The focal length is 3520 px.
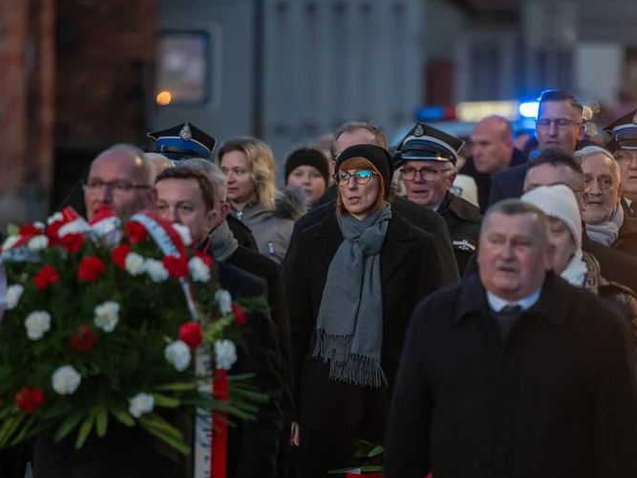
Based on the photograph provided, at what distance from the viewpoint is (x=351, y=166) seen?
560 inches

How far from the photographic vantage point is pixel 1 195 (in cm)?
4055

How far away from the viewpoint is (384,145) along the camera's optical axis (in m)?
16.1

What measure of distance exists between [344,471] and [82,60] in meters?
30.6

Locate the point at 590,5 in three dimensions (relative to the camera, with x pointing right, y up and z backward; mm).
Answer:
(3034, 2601, -39240)

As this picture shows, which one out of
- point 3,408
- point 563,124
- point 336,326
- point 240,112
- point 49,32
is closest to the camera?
point 3,408

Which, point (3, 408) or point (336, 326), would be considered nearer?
point (3, 408)

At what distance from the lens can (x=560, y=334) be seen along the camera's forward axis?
33.7 ft

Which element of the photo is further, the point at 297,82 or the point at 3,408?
the point at 297,82

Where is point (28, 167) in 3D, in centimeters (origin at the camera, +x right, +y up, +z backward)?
(-339, 83, -4114)

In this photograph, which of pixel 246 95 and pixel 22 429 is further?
pixel 246 95

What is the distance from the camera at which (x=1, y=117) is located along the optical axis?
40880mm

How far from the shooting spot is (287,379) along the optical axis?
12.2 meters

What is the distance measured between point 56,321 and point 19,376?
19 centimetres

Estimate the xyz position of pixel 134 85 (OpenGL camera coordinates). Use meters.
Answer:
(-2.30, 1.92, -44.14)

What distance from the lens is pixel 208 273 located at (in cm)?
1046

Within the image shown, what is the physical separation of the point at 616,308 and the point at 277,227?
676cm

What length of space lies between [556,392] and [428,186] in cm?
621

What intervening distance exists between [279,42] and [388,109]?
223 cm

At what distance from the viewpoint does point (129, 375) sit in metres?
10.1

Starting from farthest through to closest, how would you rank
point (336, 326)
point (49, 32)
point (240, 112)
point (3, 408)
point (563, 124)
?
1. point (240, 112)
2. point (49, 32)
3. point (563, 124)
4. point (336, 326)
5. point (3, 408)

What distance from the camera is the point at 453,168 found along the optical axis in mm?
16633

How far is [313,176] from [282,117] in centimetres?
3120
